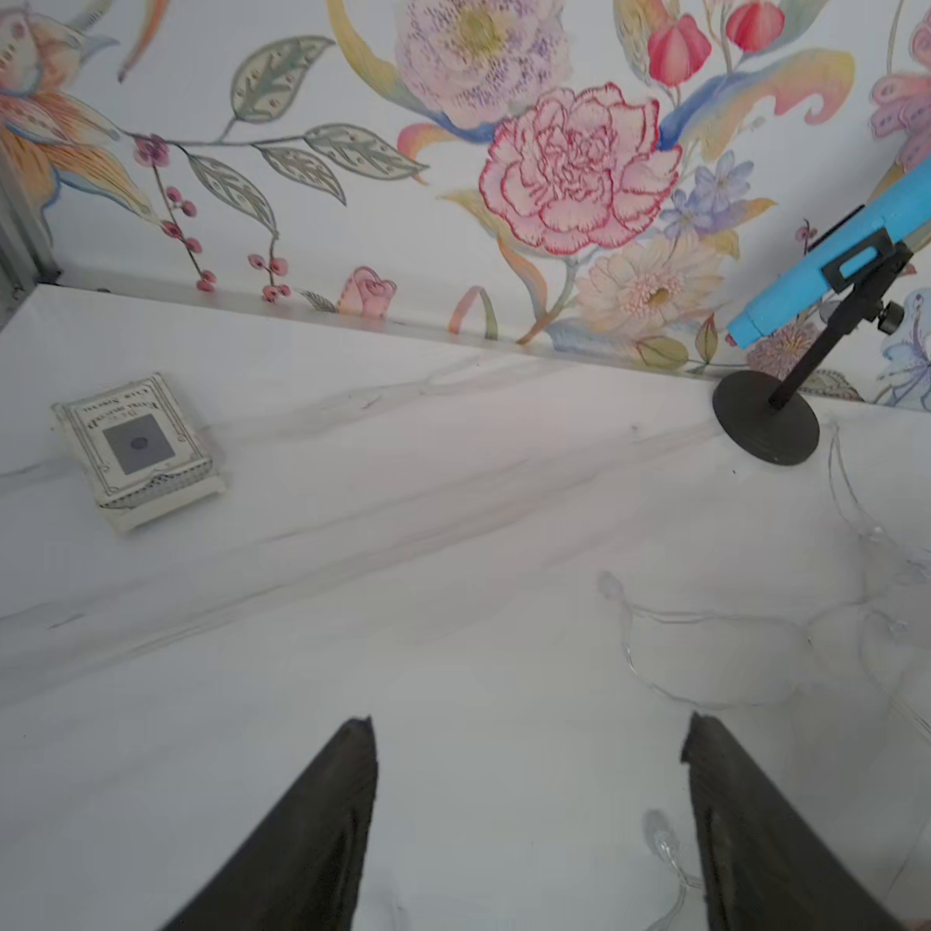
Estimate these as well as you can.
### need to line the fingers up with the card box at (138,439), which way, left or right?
Left, judging by the image.

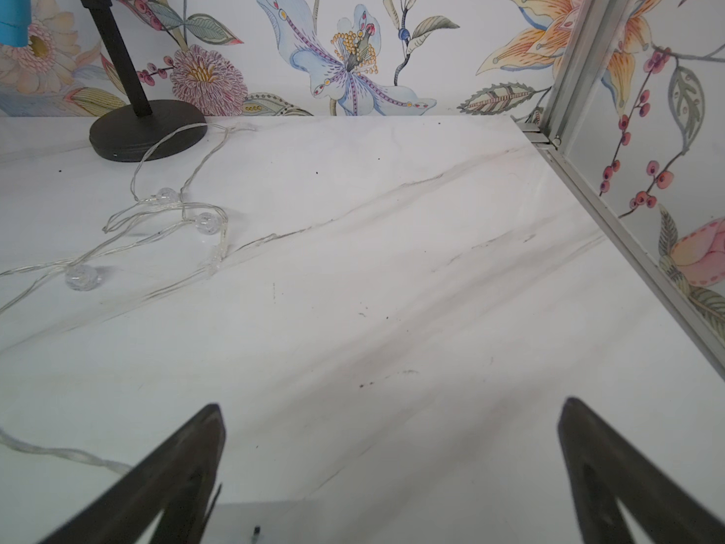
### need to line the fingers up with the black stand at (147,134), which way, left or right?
Left, judging by the image.

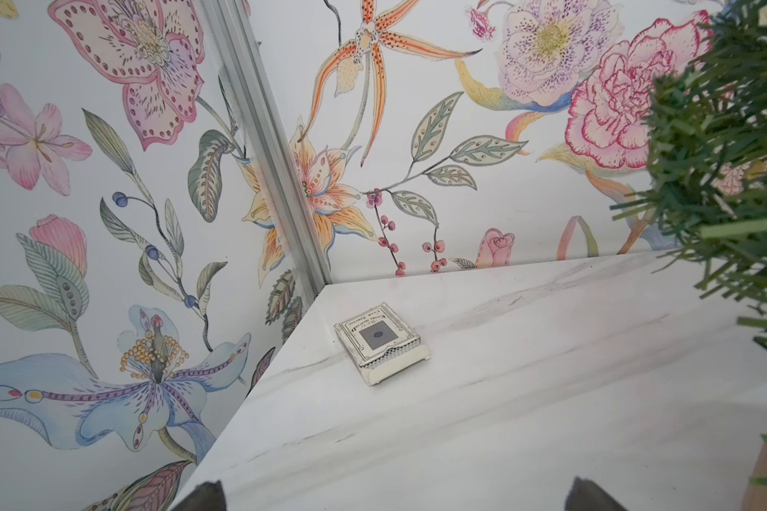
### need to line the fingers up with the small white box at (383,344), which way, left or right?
Left, judging by the image.

